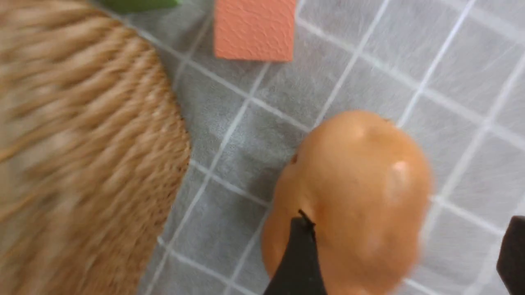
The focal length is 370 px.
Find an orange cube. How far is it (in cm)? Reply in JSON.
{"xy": [254, 28], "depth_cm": 15.6}
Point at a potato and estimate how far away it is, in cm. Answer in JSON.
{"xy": [353, 192], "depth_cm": 13.7}
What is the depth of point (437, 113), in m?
0.190
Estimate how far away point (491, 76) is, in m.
0.187
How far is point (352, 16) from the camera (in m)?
0.192
